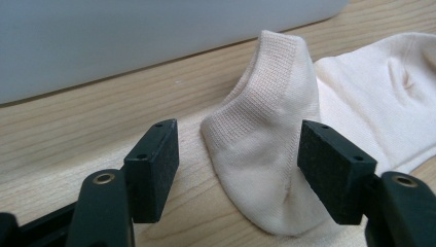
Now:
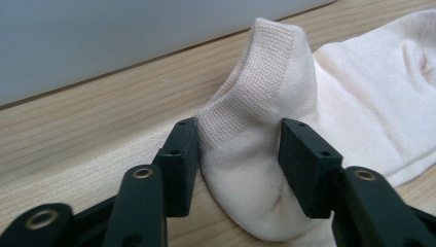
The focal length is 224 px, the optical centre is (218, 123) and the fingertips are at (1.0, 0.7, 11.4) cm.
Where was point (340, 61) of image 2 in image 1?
[336, 73]
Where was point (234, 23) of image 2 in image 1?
[242, 32]
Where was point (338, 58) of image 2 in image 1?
[334, 71]
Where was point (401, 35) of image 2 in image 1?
[387, 53]
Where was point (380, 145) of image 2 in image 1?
[372, 150]
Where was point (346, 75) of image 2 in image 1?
[341, 87]
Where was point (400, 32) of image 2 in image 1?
[386, 50]
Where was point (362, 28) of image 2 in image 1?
[354, 43]
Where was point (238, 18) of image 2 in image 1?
[244, 28]
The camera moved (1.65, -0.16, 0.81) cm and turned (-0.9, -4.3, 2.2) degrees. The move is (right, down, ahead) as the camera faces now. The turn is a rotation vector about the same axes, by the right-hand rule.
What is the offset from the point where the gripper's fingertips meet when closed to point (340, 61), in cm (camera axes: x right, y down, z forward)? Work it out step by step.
Match in image 1: (336, 73)
Lens distortion: small
Without the rotation = (336, 73) rotated by (0.9, 4.3, -2.2) degrees = (357, 62)
Parallax in x = 357 − 340 = 17 px
Pixels from centre = 357 − 218 = 139 px
Depth = (focal length × move right − pixels from centre × move ahead) ÷ parallax = (224 × 1.65 − 139 × 0.81) ÷ 17 = (369.6 − 112.59) ÷ 17 = 257.01 ÷ 17 = 15.1 cm
Right of the camera = (x − centre x) × depth ÷ focal length = (340 − 218) × 15.1 ÷ 224 = 8.2 cm
Down from the camera = (y − centre y) × depth ÷ focal length = (61 − 123) × 15.1 ÷ 224 = -4.2 cm
From the fingertips = (right, down, depth) − fingertips = (8.2, -4.2, 15.1) − (1.0, 0.7, 11.4) = (7.2, -4.9, 3.7) cm
Between the fingers? no
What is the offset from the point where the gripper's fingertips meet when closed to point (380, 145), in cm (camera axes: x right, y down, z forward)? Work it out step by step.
Match in image 1: (372, 150)
Lens distortion: small
Without the rotation = (372, 150) rotated by (0.9, 4.3, -2.2) degrees = (399, 141)
Parallax in x = 399 − 380 = 19 px
Pixels from centre = 399 − 218 = 181 px
Depth = (focal length × move right − pixels from centre × move ahead) ÷ parallax = (224 × 1.65 − 181 × 0.81) ÷ 19 = (369.6 − 146.61) ÷ 19 = 222.99 ÷ 19 = 11.7 cm
Right of the camera = (x − centre x) × depth ÷ focal length = (380 − 218) × 11.7 ÷ 224 = 8.5 cm
Down from the camera = (y − centre y) × depth ÷ focal length = (145 − 123) × 11.7 ÷ 224 = 1.1 cm
From the fingertips = (right, down, depth) − fingertips = (8.5, 1.1, 11.7) − (1.0, 0.7, 11.4) = (7.5, 0.4, 0.3) cm
Between the fingers? no
